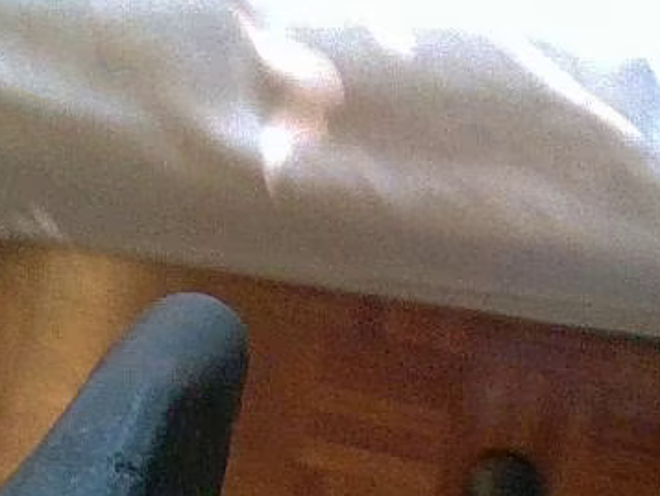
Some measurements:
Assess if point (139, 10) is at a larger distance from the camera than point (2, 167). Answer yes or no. No
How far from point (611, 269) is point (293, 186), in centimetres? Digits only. 12.7
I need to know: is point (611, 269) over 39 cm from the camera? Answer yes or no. No
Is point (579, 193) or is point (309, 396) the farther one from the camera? point (309, 396)
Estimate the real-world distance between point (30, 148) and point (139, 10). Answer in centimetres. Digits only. 7.9
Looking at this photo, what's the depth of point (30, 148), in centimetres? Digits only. 31.5
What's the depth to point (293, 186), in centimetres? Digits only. 29.1
